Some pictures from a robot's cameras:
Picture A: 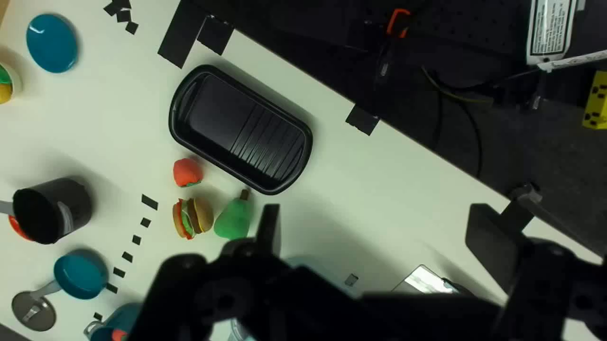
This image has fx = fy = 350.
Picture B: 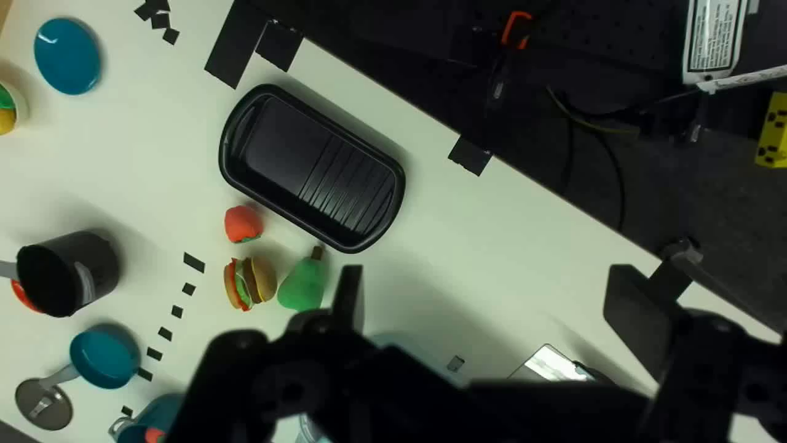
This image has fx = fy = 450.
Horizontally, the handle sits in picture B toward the left.
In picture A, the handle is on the left.
